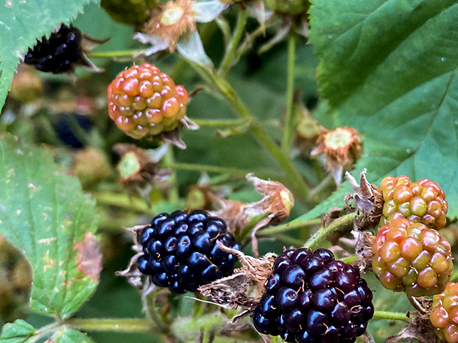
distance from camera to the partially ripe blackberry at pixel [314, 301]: 13.5 centimetres
